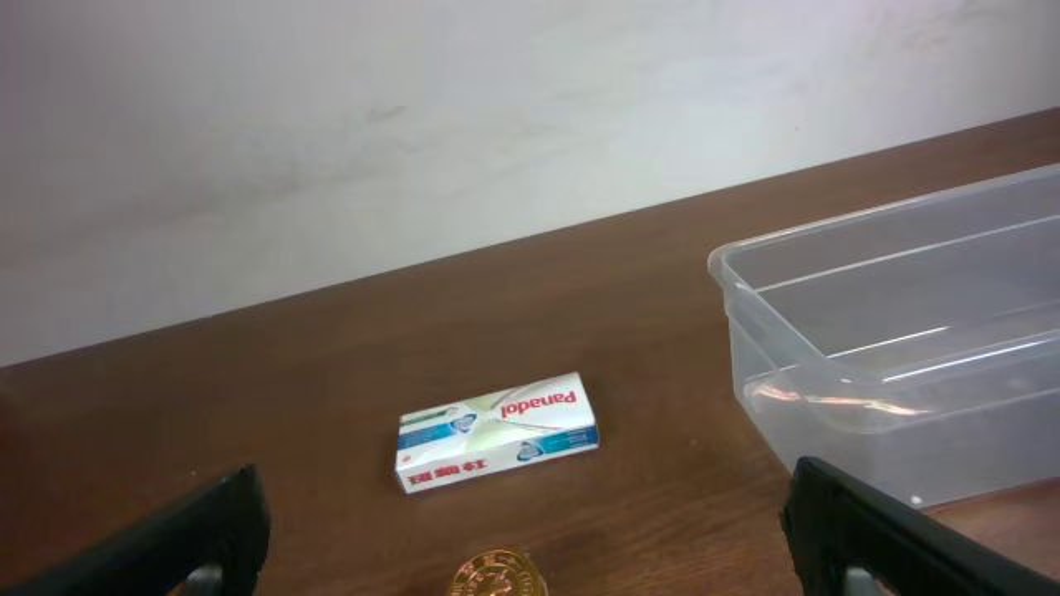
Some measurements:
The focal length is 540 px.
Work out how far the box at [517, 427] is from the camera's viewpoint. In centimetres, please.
32.6 centimetres

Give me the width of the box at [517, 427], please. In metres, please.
0.047 metres

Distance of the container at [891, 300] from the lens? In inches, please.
13.1 inches

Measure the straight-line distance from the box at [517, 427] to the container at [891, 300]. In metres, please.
0.245 metres

